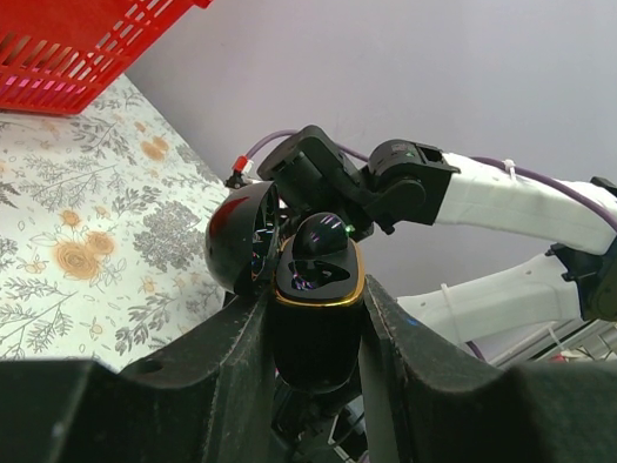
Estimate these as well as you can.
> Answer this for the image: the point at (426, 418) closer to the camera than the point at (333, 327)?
Yes
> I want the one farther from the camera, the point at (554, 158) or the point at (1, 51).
The point at (554, 158)
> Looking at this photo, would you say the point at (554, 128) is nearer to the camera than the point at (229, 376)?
No
